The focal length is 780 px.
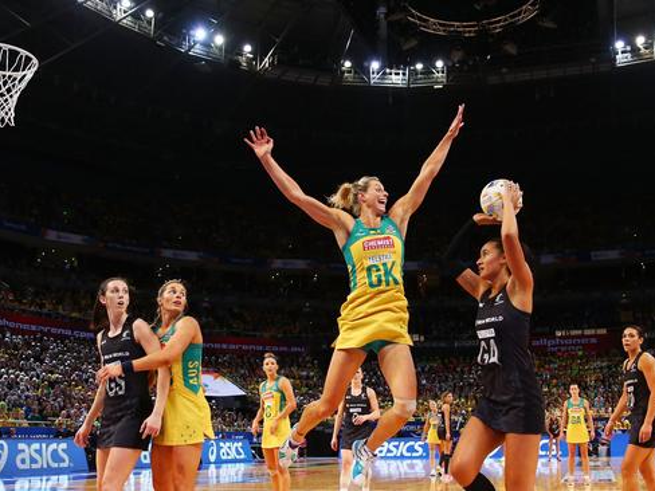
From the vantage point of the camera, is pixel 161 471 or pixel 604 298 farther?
pixel 604 298

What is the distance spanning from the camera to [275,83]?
117 ft

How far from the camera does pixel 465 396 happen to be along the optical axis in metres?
40.2

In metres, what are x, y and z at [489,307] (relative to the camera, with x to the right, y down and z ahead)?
(1.20, 0.46, 5.77)

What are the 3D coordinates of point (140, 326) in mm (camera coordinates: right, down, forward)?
(-1565, 679, 6581)

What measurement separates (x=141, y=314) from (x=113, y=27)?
735 inches

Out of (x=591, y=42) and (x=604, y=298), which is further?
(x=604, y=298)

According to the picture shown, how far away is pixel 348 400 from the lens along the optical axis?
13667mm

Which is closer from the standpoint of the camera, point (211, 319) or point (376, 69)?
point (376, 69)

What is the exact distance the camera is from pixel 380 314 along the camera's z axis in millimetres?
6326

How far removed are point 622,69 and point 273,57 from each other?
1534 cm

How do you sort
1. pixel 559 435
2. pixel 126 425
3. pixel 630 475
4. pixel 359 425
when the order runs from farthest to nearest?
pixel 559 435
pixel 359 425
pixel 630 475
pixel 126 425

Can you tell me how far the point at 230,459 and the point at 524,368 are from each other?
2431 centimetres

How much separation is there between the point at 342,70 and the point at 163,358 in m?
28.6

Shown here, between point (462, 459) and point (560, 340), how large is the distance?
42.9 meters

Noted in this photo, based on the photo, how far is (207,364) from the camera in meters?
40.7

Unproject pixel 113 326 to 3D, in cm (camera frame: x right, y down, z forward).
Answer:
(-187, 71, 688)

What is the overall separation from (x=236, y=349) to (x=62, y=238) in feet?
37.3

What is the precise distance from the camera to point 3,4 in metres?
26.1

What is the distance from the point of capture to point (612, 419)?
9949 millimetres

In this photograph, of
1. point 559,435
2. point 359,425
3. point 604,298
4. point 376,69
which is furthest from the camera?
point 604,298

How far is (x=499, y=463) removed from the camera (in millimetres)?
25183

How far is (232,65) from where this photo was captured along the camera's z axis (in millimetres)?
31272
